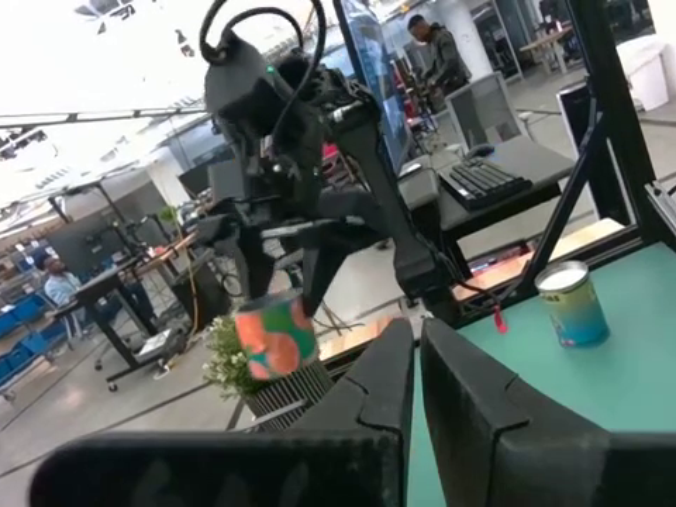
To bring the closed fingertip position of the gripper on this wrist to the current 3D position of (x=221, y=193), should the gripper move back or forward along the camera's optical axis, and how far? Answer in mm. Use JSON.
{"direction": "forward", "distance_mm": 290}

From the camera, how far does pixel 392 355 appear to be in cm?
8.2

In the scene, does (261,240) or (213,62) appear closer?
(213,62)

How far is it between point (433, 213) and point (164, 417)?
2891 millimetres

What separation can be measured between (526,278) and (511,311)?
6.2 cm

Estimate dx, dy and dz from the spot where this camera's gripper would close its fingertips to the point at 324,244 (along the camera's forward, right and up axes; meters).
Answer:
(0.311, -0.030, 0.028)

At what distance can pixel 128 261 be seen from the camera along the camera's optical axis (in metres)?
4.666

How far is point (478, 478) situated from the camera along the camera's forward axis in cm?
6.3

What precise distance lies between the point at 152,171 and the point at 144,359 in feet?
7.022

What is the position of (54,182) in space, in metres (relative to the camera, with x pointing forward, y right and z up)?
(5.154, -3.049, 0.766)

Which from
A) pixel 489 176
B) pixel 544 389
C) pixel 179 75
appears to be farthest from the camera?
pixel 179 75

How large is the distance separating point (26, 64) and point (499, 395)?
199.47 inches

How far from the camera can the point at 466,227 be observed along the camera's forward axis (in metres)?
1.128

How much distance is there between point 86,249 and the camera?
444.5 cm

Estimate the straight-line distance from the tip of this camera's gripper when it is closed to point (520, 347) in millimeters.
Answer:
602

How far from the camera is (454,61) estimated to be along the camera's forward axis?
4513 millimetres

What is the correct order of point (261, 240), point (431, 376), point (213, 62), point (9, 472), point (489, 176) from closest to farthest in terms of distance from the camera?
point (431, 376) → point (213, 62) → point (261, 240) → point (489, 176) → point (9, 472)

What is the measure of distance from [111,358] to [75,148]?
2.320m

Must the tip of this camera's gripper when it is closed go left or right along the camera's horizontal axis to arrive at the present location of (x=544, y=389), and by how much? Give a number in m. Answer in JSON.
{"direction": "right", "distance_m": 0.239}

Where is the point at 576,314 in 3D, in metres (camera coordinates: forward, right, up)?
(0.560, 0.307, -0.079)

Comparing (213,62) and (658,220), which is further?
(658,220)

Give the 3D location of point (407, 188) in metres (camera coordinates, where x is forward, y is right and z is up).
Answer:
(1.262, 0.196, 0.182)

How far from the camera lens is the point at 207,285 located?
481.6cm

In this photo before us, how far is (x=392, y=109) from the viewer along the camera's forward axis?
4.142 ft

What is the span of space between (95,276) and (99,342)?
1.672 metres

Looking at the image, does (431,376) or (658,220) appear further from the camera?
(658,220)

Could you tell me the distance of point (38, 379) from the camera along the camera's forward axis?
5634 millimetres
